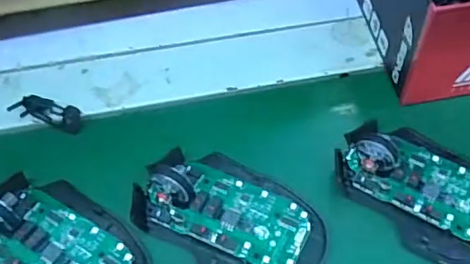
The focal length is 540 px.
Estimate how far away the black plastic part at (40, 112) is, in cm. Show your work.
Opposite edges: (11, 104), (81, 128)
True size ≈ 5.0 cm
Apparent size = √((81 − 11)² + (128 − 104)²) = 74 px
Depth = focal length × true size / apparent size = 540 × 5.0 / 74 = 36.5 cm
